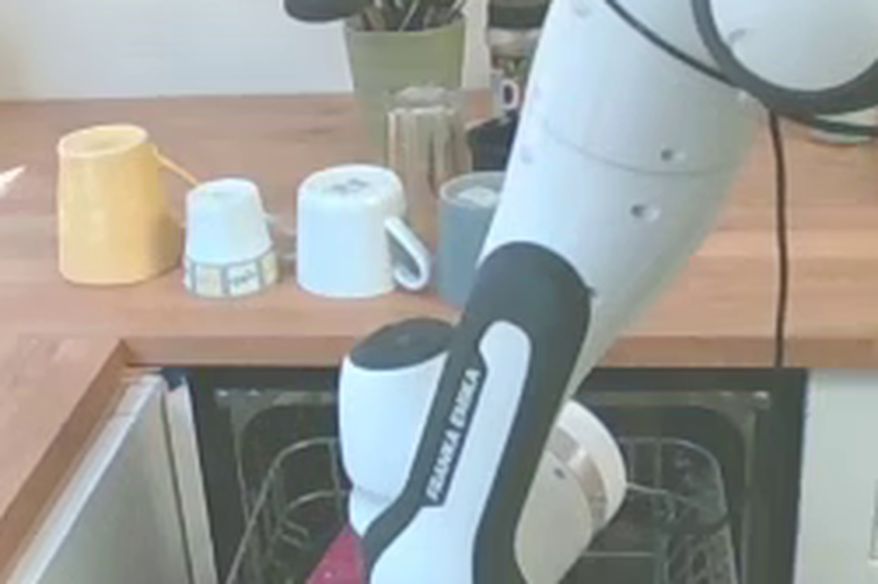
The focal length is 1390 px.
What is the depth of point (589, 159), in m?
0.653
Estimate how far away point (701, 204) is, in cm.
66.0
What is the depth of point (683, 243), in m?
0.668
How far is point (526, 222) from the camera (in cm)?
67.3
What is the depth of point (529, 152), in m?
0.685
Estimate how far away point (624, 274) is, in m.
0.656
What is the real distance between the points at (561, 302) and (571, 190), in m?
0.054
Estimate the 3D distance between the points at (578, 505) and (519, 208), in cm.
18.9
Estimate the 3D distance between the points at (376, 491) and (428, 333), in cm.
10.1
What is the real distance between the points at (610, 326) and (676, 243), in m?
0.052
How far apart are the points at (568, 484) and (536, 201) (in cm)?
18.5
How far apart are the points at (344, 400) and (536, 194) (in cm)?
21.6
